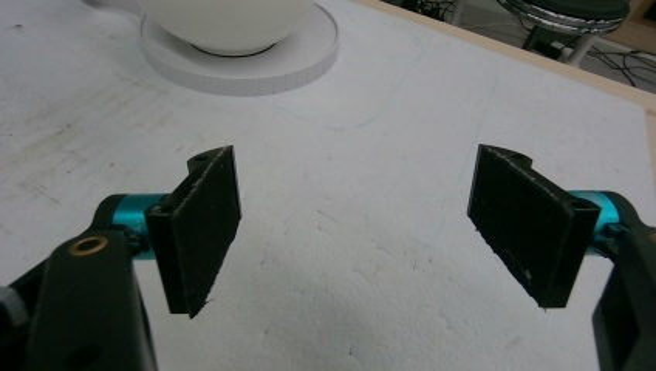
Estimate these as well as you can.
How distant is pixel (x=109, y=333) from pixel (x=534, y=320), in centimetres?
17.9 centimetres
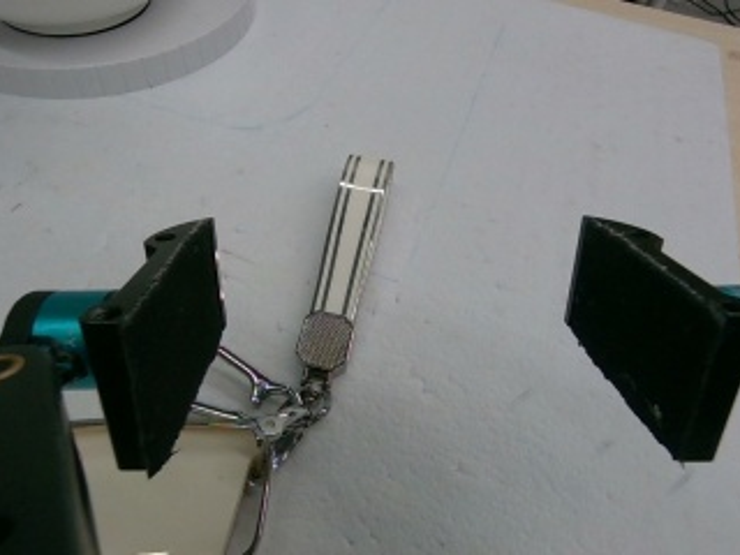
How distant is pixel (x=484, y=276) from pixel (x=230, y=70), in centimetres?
16.6 centimetres
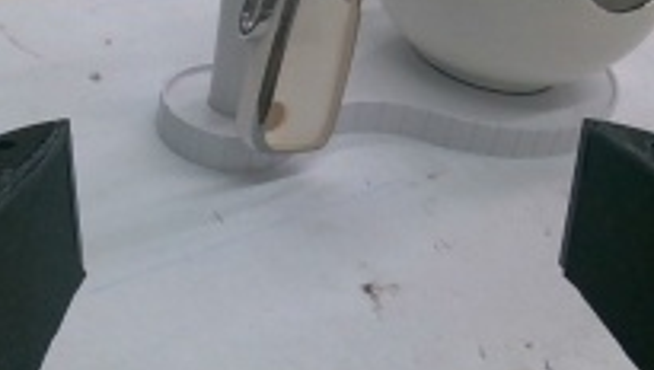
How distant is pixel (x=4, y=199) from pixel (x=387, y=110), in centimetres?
23.8 centimetres
